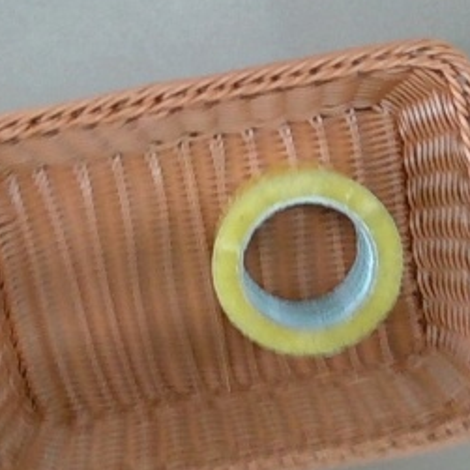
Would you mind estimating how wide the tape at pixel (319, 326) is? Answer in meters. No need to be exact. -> 0.11 m.
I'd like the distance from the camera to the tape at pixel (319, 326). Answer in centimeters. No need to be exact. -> 44 cm.
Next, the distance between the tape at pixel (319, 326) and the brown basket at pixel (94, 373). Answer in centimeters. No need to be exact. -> 16 cm.
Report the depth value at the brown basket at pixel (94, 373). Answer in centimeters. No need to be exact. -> 49 cm.
